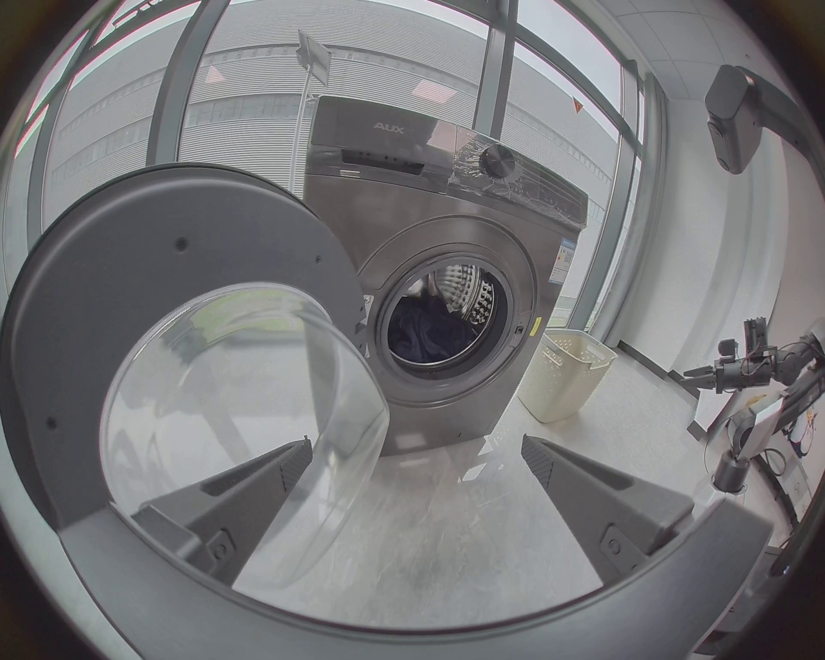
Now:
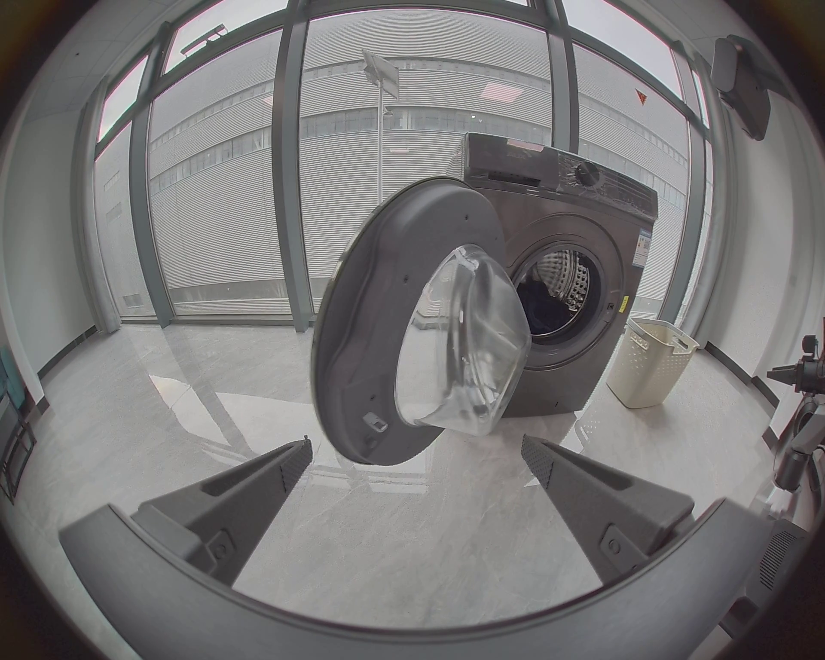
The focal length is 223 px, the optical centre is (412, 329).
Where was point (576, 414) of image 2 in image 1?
[486, 438]
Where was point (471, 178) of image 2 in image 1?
[314, 158]
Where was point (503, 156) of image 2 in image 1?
[368, 128]
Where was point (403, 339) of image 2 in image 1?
[112, 490]
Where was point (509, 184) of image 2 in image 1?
[375, 170]
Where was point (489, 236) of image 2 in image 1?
[293, 260]
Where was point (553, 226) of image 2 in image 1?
[442, 232]
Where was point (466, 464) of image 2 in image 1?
[355, 518]
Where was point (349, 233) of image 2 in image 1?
hidden
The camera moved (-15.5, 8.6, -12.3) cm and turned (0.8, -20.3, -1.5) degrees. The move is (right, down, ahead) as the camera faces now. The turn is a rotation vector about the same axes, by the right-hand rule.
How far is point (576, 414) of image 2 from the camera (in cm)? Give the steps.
Match in image 1: (486, 438)
Lens distortion: too large to triangulate
Depth by eye: about 74.3 cm
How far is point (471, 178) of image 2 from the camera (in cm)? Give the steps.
Match in image 1: (314, 158)
Lens distortion: too large to triangulate
Depth by eye: about 40.3 cm
